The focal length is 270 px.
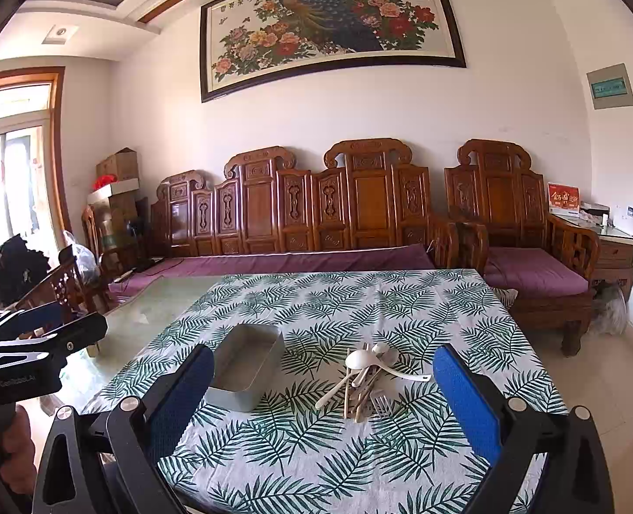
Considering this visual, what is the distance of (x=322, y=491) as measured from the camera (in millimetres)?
251

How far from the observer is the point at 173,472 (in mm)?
268

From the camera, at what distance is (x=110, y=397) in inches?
16.12

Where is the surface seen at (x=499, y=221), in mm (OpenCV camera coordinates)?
(1075, -229, 1317)

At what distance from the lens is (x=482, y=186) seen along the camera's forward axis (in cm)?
133.0

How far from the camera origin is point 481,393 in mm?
71

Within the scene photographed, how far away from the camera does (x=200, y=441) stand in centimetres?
33.6

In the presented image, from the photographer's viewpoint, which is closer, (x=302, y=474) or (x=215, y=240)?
(x=302, y=474)

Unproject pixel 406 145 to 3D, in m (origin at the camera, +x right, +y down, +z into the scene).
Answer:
(0.514, -0.655, 1.411)

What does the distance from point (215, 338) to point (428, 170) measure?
1.395 metres

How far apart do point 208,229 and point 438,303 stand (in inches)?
64.09

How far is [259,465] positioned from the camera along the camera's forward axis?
297 millimetres

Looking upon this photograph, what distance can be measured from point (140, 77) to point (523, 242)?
10.910ft

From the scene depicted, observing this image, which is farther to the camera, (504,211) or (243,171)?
(243,171)

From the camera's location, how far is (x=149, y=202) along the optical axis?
6.575 feet

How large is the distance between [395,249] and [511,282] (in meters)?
0.679

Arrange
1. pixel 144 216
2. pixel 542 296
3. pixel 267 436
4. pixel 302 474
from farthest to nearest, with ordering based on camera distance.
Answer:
pixel 144 216 > pixel 542 296 > pixel 267 436 > pixel 302 474

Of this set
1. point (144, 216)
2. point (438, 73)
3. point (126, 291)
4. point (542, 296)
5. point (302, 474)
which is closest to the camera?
point (302, 474)

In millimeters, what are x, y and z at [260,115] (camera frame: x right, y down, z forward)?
(-374, -950, 1597)

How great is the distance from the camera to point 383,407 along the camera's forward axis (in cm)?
38.5

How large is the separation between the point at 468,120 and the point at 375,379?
1.586 m

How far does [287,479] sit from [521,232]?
5.540 ft

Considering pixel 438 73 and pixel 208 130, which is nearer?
pixel 438 73
